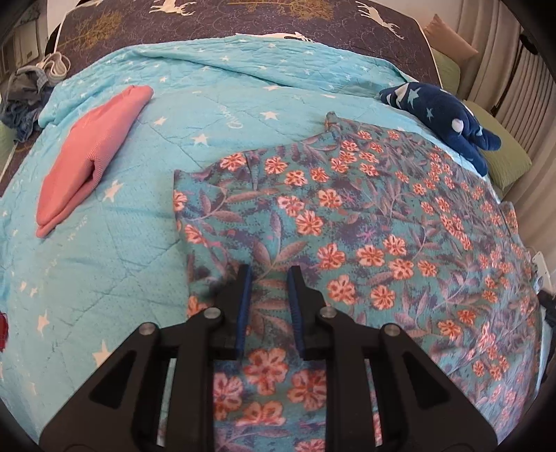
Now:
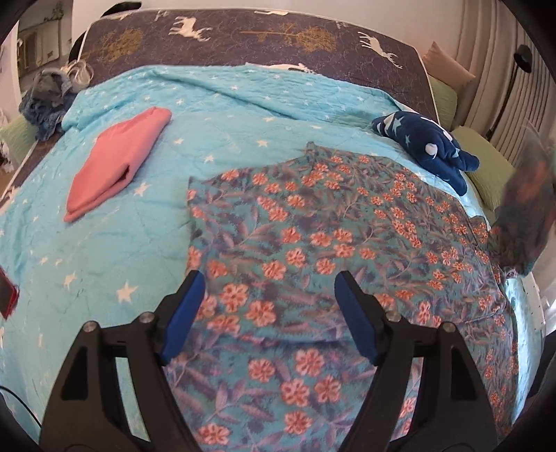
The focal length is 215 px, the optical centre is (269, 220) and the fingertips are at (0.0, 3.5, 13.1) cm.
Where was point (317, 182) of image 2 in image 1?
[351, 166]
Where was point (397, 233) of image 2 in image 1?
[448, 233]
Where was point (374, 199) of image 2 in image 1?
[416, 187]
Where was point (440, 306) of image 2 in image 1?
[494, 321]
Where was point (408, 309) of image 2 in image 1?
[472, 337]
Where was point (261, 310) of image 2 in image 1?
[309, 383]
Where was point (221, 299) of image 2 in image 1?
[249, 376]
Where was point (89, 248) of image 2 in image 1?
[57, 279]
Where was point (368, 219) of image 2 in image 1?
[417, 217]
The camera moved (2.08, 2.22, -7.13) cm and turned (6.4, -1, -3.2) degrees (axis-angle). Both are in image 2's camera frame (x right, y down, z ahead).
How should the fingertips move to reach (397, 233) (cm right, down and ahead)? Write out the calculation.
Same point in image 1: (448, 233)
Lens distortion: too large to triangulate
Depth ≈ 21.0 cm
Right of the camera ≈ 14.3 cm
Down from the camera ≈ 1.4 cm
From the fingertips = (right, down, depth) - fingertips = (14.3, 1.4, 21.0) - (0.0, 3.5, 13.1) = (14.3, -2.1, 7.9) cm
Would closing now pinch that exact spot? no
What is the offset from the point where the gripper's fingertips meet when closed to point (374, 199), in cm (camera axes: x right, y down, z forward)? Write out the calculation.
Same point in image 1: (416, 187)
Lens distortion: too large to triangulate
Depth ≈ 24.7 cm
Right of the camera ≈ 13.2 cm
Down from the camera ≈ -2.7 cm
From the fingertips = (right, down, depth) - fingertips = (13.2, -2.7, 24.7) - (0.0, 3.5, 13.1) = (13.2, -6.2, 11.6) cm
Would closing now pinch that exact spot? no
